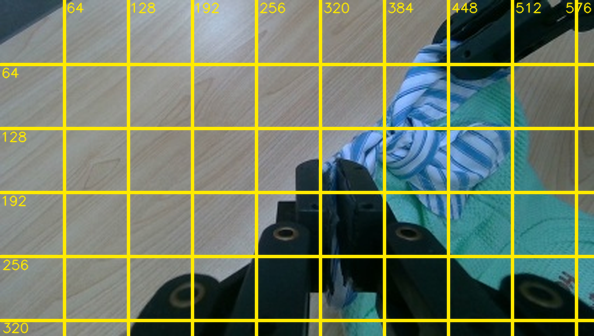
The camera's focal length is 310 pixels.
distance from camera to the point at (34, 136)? Maybe 23.9 centimetres.
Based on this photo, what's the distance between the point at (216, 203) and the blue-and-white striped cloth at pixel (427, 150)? ~15.0 centimetres
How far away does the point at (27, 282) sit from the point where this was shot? Somewhere near 19.4 centimetres.
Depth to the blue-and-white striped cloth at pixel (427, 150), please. Around 11.1 centimetres.
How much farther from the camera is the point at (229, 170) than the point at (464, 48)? 9.5 centimetres.
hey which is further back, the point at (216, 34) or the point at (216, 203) The point at (216, 34), by depth.
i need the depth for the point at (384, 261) 6.9 centimetres.
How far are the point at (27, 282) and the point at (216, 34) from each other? It comes to 23.9 centimetres.
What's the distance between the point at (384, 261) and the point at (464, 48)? They're about 10.7 centimetres apart.
